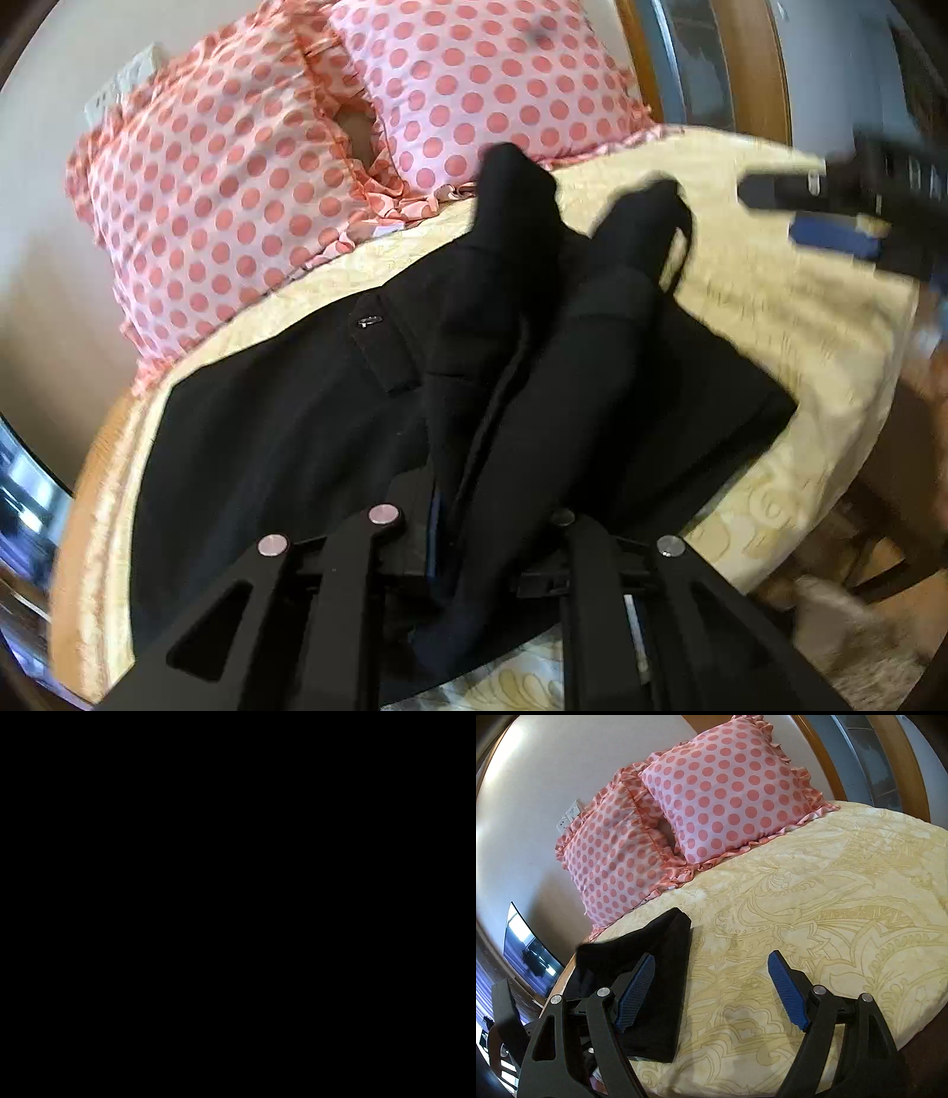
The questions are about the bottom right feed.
What is the depth value of the patterned bedspread at 830,907, in m? Answer: 0.156 m.
How big is the depth gap between the surface at 602,885 and the surface at 674,970, in m? Answer: 0.347 m.
What depth would a depth sensor at the camera report for the pants at 659,1004, in m? Answer: 0.156 m.
From this vantage point, how far off is the surface at 632,786, in m? Answer: 0.460 m.
Please tell me the depth of the surface at 684,922 as seen from the camera. Measure in m. Answer: 0.252 m.
Is it the case that the surface at 737,758 is closer to the camera than the surface at 752,914? Yes or no? Answer: No.
